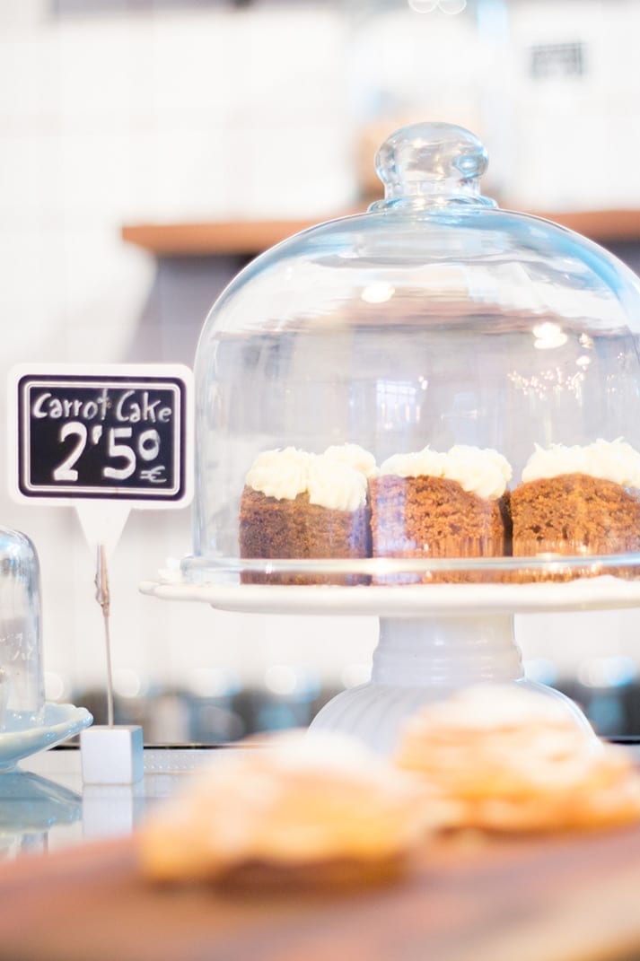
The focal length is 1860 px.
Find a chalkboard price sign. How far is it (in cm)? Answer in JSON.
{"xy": [102, 437], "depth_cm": 95.7}
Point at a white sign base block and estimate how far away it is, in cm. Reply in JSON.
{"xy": [111, 755], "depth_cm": 87.4}
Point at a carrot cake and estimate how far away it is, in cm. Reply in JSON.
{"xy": [440, 509], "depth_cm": 103.0}
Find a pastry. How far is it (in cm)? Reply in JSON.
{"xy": [287, 816], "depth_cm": 57.8}
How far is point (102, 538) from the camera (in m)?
0.971
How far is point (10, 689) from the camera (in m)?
0.950
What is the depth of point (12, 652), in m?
0.977
